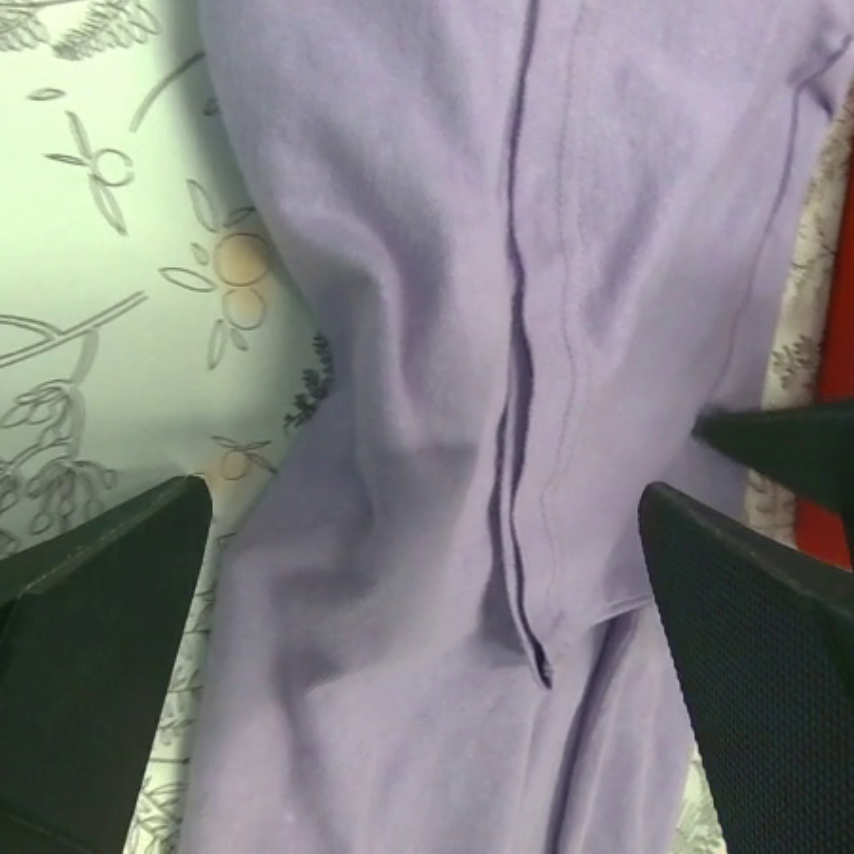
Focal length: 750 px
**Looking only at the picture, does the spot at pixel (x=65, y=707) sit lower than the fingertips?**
yes

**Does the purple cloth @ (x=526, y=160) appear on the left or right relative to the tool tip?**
right

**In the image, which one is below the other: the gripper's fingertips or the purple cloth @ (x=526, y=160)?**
the gripper's fingertips

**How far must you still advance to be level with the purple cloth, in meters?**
0.075

